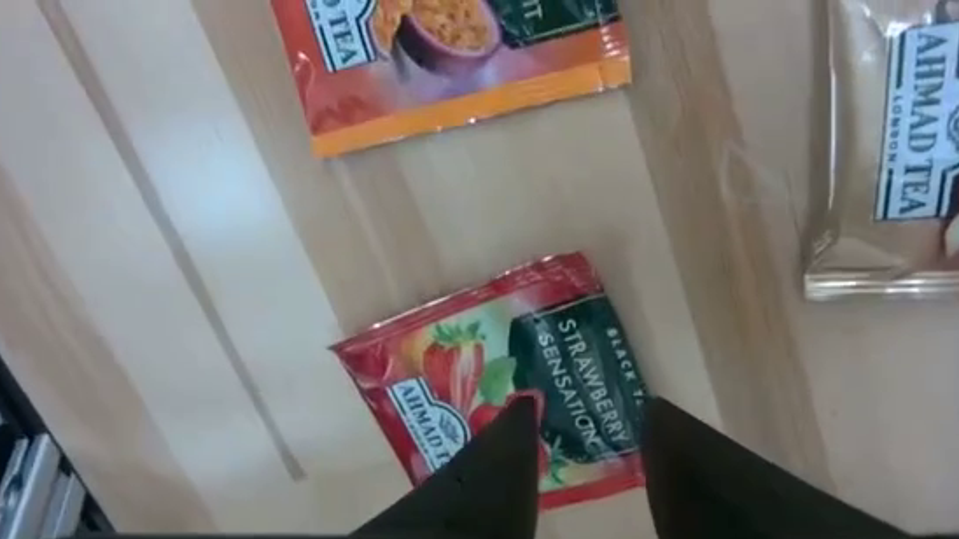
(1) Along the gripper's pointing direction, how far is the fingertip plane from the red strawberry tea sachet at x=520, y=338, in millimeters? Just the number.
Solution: 33
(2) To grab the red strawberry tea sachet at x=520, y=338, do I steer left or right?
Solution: left
